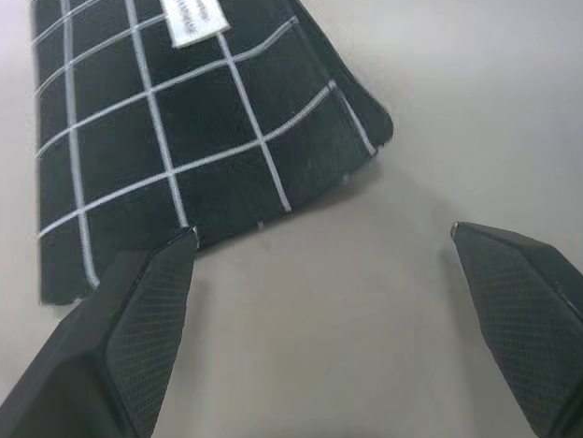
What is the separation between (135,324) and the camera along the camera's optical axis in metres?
0.064

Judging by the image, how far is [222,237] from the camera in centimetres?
11.2

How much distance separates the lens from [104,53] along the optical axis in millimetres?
141

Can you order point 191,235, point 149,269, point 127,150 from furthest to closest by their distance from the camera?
1. point 127,150
2. point 191,235
3. point 149,269

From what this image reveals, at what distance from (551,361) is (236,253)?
0.083 meters

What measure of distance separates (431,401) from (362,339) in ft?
0.071

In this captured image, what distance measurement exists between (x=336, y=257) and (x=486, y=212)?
0.045 m

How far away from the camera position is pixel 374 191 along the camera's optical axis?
114 mm

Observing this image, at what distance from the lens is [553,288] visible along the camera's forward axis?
6.2 cm

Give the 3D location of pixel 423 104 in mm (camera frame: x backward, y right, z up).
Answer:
(-120, 43, 37)

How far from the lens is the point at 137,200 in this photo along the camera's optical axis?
11.7 centimetres

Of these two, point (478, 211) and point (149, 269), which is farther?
point (478, 211)

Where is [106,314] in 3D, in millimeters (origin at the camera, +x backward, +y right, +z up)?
(-61, -30, -16)

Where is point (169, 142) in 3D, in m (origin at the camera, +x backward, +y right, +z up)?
(-0.120, -0.039, 0.025)

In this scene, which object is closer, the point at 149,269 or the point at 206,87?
the point at 149,269

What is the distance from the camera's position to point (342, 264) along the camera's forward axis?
0.108 m

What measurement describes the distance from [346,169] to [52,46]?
137mm

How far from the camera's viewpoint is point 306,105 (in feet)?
0.375

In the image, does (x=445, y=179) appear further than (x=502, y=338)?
Yes

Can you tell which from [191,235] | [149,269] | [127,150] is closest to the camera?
[149,269]

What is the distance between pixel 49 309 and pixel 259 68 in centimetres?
10.8

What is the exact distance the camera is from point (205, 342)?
10.6cm

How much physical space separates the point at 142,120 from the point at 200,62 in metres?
0.028
